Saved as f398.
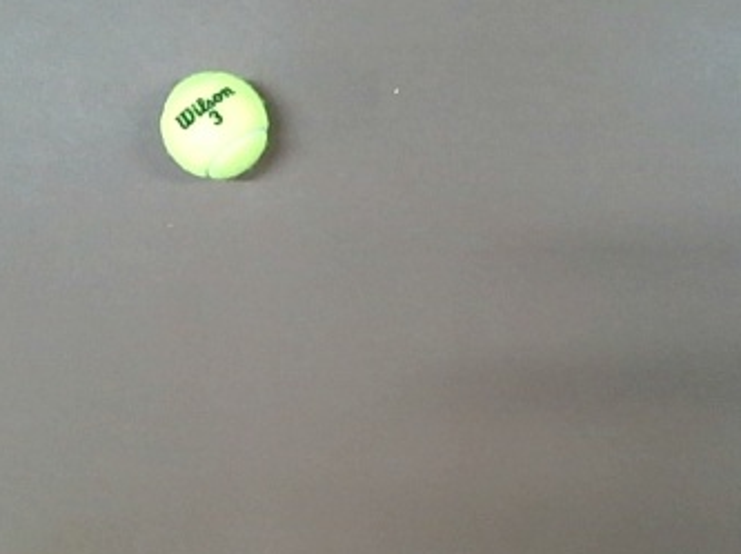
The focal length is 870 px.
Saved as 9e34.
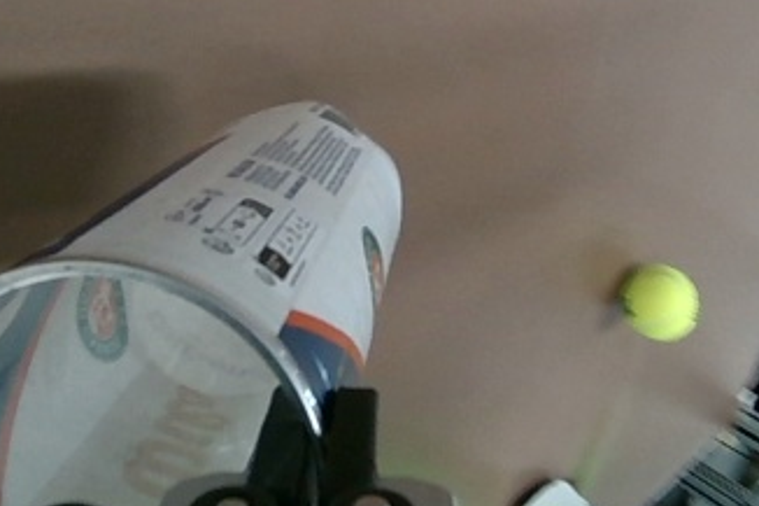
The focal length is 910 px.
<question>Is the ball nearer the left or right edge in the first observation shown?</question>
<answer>left</answer>
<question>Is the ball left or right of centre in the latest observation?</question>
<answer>right</answer>
